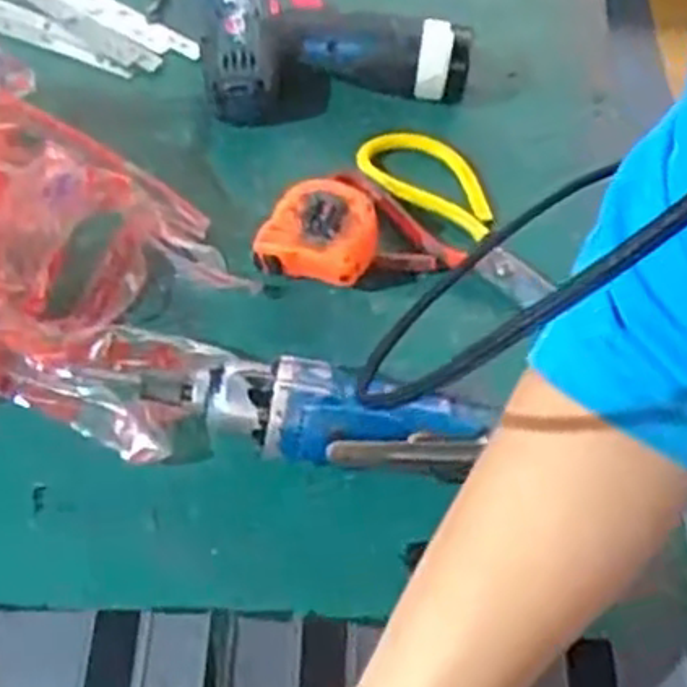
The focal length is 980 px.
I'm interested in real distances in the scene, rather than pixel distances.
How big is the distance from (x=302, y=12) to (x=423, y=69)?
0.098 metres

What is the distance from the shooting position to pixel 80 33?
0.685 meters

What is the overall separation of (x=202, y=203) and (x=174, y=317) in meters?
0.088

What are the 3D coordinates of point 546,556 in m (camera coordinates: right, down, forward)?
(0.077, 0.080, 0.379)

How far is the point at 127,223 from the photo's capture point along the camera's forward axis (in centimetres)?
59.3

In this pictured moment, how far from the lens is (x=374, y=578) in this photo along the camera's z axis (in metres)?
0.528

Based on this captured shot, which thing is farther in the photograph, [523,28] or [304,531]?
[523,28]

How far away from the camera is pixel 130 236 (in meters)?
0.596

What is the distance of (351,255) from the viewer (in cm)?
58.2

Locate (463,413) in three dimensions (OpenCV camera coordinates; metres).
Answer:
(0.065, 0.037, 0.537)

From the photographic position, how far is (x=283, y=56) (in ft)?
2.125

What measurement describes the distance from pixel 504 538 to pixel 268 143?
381mm

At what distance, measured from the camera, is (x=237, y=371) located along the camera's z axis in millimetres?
525

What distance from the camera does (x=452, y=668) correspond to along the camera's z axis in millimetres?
380

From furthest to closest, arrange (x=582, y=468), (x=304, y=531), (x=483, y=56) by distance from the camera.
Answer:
(x=483, y=56) → (x=304, y=531) → (x=582, y=468)

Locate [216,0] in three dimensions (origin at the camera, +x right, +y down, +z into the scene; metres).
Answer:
(-0.087, -0.236, 0.653)

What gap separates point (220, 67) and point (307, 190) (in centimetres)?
12.2

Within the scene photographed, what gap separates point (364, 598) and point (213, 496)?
97 millimetres

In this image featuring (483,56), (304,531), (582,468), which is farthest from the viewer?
(483,56)

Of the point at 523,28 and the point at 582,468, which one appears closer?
the point at 582,468

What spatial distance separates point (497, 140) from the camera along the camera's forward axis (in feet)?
2.214

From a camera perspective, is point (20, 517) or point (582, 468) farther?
point (20, 517)
